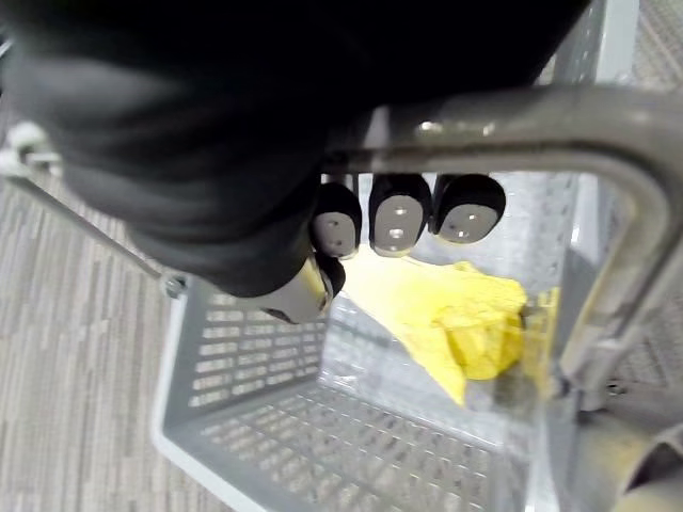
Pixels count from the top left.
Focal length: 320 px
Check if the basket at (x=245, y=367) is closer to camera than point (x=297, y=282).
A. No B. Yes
A
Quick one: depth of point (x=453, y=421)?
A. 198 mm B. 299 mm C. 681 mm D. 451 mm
B
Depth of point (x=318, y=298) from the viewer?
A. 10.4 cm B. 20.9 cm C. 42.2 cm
A
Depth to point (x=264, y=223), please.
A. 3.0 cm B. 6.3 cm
B
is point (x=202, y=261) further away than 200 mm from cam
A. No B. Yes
A
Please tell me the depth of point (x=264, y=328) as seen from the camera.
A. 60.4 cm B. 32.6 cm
B
